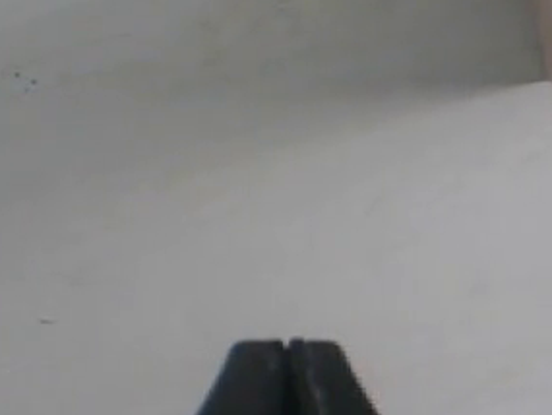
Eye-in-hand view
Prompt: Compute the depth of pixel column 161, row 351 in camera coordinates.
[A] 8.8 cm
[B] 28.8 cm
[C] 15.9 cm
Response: [B]

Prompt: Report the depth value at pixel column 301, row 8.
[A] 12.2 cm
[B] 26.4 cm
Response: [B]

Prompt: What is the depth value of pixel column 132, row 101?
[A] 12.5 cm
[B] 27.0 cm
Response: [B]

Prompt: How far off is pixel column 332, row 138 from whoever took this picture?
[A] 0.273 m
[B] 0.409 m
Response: [A]

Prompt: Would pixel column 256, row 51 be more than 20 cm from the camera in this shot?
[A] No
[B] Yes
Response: [B]

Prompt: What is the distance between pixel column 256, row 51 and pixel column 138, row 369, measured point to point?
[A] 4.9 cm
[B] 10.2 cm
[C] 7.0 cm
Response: [B]

